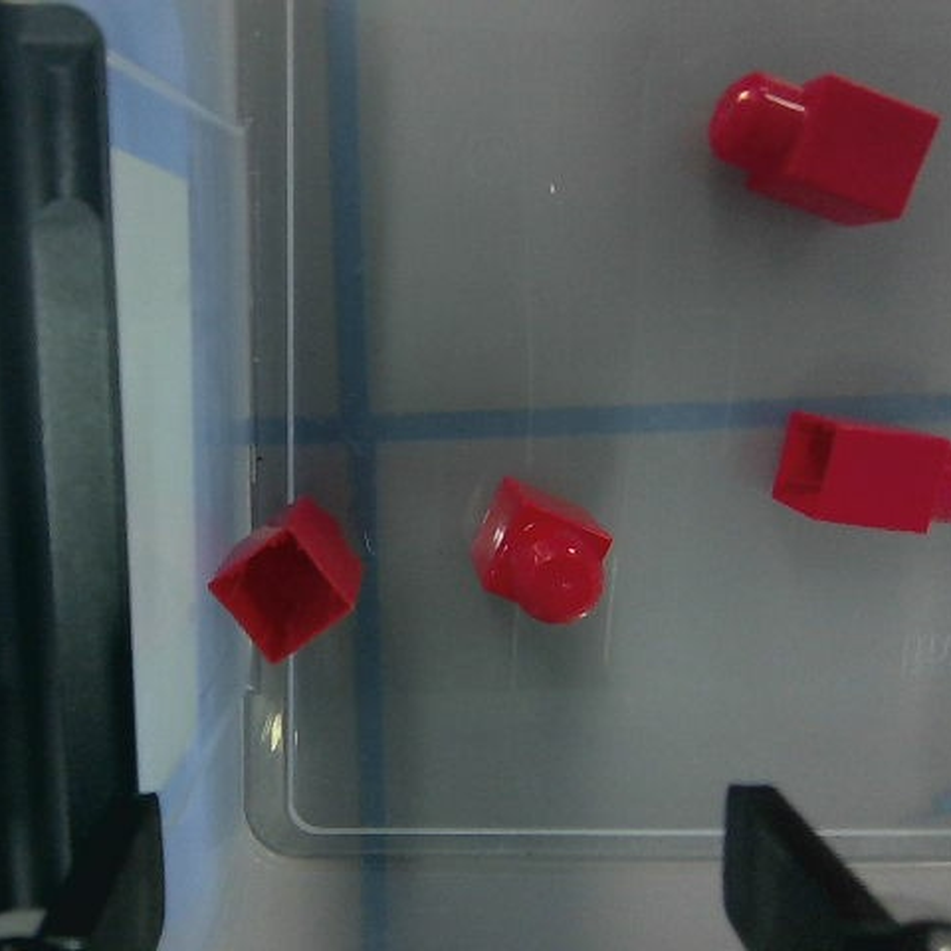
> How far across, left or right, is the red block at (829, 147) from the jaws? Report lengths in centimeters. Reply in plain English.
About 12.0 centimeters to the right, I think.
> remaining fingertip advance to the red block at (829, 147)? Report lengths in centimeters. Reply in plain English.
12.2 centimeters along the approach axis.
> In the hand cam, gripper up or down to aim squarely at the red block at (829, 147)? Reply in plain English.
I'd say up.
